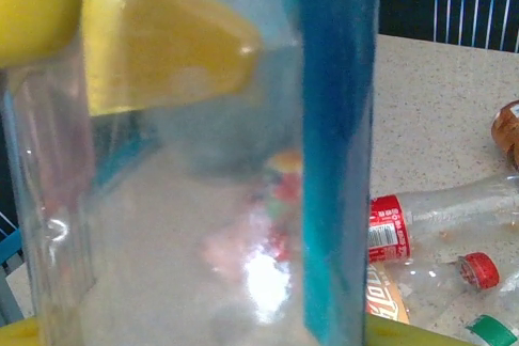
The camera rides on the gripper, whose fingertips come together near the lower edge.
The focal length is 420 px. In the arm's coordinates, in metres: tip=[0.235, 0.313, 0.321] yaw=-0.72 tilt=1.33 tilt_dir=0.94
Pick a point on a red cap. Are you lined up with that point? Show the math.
Red cap: at (477, 268)
Where the gripper would land if lowered vertically: (206, 332)
Gap right in the image ~ 0.146 m
Gap up in the image ~ 0.161 m
Image right, in the arm's axes = (cos(yaw), sin(yaw)) = (cos(-0.72), sin(-0.72)) = (0.752, -0.659)
Image up, in the arm's axes = (-sin(yaw), cos(yaw)) = (0.659, 0.752)
Move = gap right * image right + gap up * image up = 0.146 * (0.752, -0.659) + 0.161 * (0.659, 0.752) = (0.216, 0.025) m
New position = tip + move = (0.235, 0.313) + (0.216, 0.025) = (0.451, 0.338) m
Length of the move = sqrt(0.216**2 + 0.025**2) = 0.217 m
Lined up (within 0.02 m)? 0.217 >= 0.02, so no
